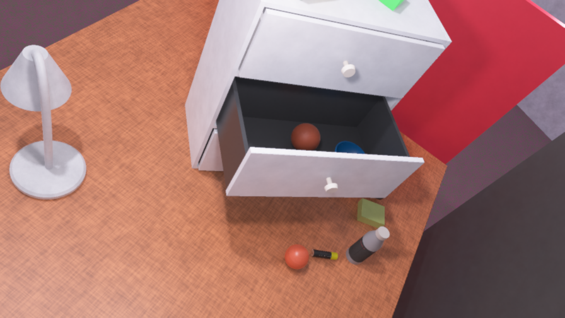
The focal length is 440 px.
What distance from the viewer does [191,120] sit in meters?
1.12

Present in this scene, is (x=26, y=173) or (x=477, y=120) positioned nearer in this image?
(x=26, y=173)

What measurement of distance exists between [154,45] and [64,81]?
46.8 centimetres

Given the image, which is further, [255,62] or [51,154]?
[51,154]

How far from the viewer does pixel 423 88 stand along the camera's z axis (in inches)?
56.23

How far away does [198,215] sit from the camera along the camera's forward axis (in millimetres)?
1028

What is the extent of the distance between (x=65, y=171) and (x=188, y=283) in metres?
0.35

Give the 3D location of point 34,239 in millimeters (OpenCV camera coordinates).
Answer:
(-483, 157, 864)

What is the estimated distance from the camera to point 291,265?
1015 millimetres

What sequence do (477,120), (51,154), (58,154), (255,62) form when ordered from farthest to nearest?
(477,120) > (58,154) > (51,154) > (255,62)

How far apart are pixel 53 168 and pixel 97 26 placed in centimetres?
49.3

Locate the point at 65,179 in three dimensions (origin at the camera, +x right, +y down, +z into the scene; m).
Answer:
(-0.460, 0.043, 0.936)

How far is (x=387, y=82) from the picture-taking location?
0.94 m

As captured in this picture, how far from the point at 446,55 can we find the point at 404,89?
0.45 metres

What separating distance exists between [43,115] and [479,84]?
1.17m

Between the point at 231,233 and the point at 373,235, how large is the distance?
1.091 feet

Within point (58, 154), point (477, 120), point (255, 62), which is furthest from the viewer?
point (477, 120)

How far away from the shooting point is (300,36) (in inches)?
30.91

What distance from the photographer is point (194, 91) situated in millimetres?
1107

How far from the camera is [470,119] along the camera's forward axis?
4.640 ft

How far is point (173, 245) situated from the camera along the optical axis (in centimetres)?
96.4

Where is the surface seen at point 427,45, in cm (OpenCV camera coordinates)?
(28.6, -22.3, 87.2)
